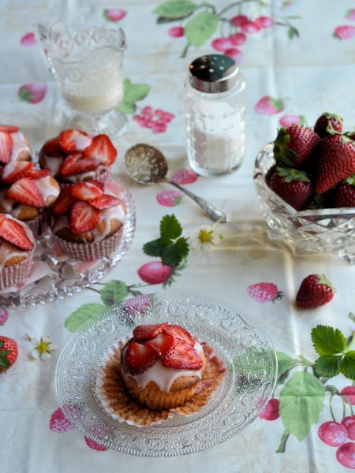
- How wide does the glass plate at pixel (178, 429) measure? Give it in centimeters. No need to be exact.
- About 18 cm across.
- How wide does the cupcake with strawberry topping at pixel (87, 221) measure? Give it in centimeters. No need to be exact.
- About 7 cm across.
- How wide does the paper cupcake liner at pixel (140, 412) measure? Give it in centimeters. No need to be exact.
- About 10 cm across.
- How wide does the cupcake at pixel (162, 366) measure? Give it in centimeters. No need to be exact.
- About 7 cm across.
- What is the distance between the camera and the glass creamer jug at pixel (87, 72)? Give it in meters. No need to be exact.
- It's roughly 1.12 m from the lens.
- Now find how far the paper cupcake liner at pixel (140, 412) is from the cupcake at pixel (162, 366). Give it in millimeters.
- Roughly 43 mm in a straight line.
